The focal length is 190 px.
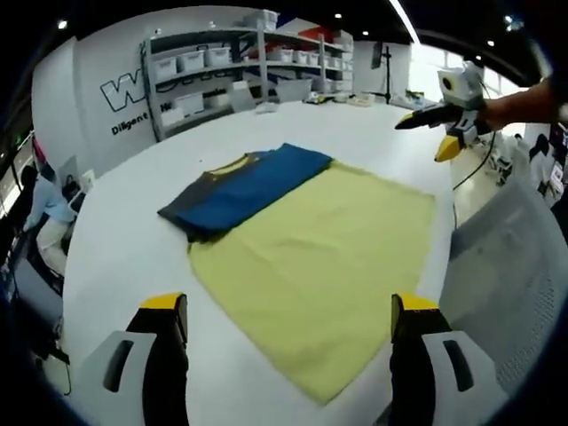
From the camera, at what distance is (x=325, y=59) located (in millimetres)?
2872

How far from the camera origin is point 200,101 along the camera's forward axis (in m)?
1.899

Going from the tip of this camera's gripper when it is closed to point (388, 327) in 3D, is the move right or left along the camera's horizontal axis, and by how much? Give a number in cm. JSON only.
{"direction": "right", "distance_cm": 10.2}

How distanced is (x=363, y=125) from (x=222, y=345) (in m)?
0.833

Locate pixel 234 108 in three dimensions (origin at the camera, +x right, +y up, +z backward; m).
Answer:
(-0.619, 1.210, -1.901)

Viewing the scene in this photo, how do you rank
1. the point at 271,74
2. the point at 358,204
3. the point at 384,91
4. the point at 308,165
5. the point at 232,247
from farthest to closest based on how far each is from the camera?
the point at 271,74 → the point at 384,91 → the point at 308,165 → the point at 358,204 → the point at 232,247

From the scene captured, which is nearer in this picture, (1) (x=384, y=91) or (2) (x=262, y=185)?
(2) (x=262, y=185)

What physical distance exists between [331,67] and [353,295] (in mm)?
4306

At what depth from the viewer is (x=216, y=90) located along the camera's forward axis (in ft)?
7.514

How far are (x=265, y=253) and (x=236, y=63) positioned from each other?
8.118ft

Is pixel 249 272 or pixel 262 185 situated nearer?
pixel 249 272

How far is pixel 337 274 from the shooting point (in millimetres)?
197

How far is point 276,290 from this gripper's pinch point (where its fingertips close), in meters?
0.071

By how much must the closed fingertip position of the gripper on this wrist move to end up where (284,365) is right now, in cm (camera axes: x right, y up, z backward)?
(0.0, -8.4, -0.2)

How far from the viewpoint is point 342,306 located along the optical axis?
0.168 metres

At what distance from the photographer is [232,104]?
189.5 cm

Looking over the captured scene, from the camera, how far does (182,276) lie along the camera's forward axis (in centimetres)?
20.2

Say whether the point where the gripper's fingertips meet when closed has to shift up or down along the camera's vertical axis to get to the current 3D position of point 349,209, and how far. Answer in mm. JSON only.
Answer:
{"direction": "up", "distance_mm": 55}

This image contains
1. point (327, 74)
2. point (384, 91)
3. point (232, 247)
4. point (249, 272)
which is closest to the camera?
point (249, 272)

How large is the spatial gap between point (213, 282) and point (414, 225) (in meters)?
0.292

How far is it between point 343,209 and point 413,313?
22.1cm

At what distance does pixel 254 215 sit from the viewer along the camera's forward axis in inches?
11.17

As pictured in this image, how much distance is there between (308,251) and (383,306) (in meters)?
0.111

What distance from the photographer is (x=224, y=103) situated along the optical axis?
2011mm

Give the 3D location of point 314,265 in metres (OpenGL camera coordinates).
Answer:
(0.031, -0.061, -0.209)

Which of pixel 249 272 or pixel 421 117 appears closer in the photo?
pixel 249 272

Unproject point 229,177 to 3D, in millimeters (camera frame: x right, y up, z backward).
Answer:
(-122, 74, -377)
